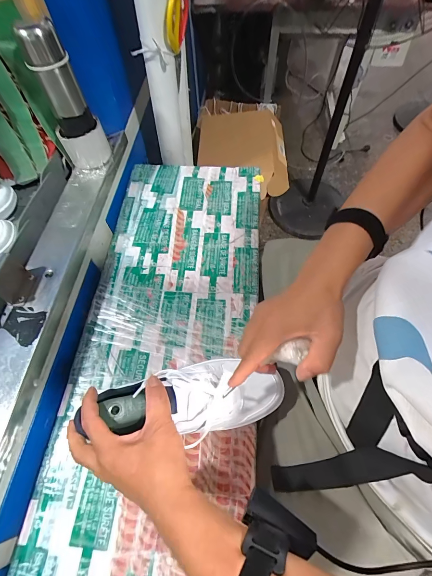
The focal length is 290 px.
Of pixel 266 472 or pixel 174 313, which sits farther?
pixel 174 313

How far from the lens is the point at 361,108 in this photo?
164.4 cm

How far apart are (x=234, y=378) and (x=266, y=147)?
0.946m

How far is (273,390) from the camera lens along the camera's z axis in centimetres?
42.5

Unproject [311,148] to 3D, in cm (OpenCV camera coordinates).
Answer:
(57.6, -84.1, 173.9)

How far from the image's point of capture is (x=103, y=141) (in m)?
0.593

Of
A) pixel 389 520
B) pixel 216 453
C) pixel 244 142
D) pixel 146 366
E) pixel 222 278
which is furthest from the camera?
pixel 244 142

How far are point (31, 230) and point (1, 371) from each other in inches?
10.41

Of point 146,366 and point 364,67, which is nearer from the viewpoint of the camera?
point 146,366

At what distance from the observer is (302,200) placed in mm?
1495

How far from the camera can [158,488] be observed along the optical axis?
274mm

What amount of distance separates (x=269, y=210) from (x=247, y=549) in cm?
143.8

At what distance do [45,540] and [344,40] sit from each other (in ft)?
7.317

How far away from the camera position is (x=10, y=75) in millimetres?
509

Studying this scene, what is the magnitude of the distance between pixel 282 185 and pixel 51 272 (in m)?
0.730

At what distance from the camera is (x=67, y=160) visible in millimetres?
626

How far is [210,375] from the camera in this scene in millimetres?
414

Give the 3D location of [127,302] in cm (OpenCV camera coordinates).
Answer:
(-17.0, 2.8, 55.3)

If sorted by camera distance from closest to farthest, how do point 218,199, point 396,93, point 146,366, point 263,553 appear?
point 263,553 → point 146,366 → point 218,199 → point 396,93

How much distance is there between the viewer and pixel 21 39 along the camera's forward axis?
44.1 cm

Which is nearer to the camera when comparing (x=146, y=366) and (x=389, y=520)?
(x=389, y=520)

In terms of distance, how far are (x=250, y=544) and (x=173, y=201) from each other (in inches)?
24.14

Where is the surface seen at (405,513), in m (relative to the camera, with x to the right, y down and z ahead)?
(0.215, 0.255, 0.326)
